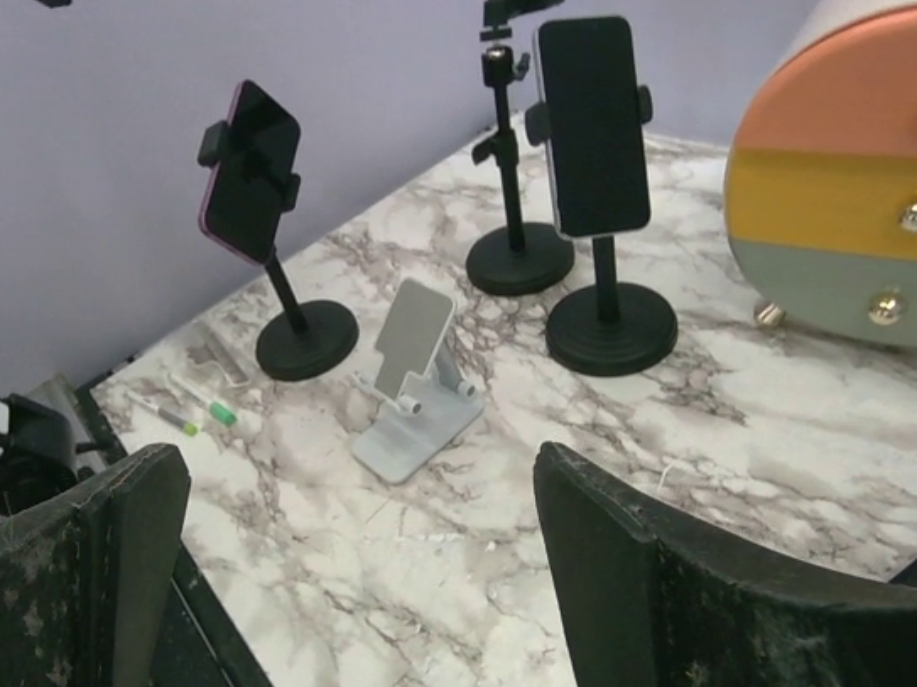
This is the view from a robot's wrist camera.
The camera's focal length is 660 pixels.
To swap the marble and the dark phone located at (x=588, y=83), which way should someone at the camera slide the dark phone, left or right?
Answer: Left.
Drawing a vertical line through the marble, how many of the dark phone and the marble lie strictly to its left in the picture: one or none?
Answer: None.
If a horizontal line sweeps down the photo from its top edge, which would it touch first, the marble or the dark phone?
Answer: The dark phone.
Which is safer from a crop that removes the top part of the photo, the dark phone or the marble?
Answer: The marble.
